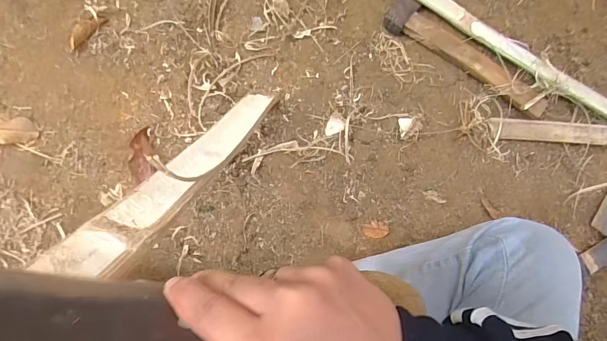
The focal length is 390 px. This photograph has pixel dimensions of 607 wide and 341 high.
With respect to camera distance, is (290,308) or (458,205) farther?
(458,205)

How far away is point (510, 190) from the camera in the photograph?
1.837 ft

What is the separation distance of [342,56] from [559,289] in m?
0.408

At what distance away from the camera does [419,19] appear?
22.44 inches

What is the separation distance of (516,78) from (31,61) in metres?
0.684

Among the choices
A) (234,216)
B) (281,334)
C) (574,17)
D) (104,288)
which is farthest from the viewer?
(574,17)

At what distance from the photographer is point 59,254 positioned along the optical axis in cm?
22.3

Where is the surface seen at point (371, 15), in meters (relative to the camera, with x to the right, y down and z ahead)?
(0.102, -0.227, 0.582)

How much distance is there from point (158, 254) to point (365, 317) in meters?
0.420

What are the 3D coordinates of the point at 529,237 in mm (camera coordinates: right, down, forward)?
(232, 68, 376)

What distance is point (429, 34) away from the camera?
1.854ft

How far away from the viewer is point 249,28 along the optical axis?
0.575 meters

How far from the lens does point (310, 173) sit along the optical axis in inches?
21.96

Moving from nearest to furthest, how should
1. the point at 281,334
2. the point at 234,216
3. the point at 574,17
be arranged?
the point at 281,334
the point at 234,216
the point at 574,17

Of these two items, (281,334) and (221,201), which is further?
(221,201)

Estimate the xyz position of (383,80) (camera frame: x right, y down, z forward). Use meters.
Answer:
(0.118, -0.131, 0.570)

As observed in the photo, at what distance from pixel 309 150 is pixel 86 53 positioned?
335 millimetres

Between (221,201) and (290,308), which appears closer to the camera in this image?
(290,308)

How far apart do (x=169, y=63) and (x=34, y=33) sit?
18.3cm

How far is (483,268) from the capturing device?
375 mm

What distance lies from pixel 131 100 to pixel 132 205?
0.333 meters

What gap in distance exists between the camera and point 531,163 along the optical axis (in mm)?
570

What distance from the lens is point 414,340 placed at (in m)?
0.193
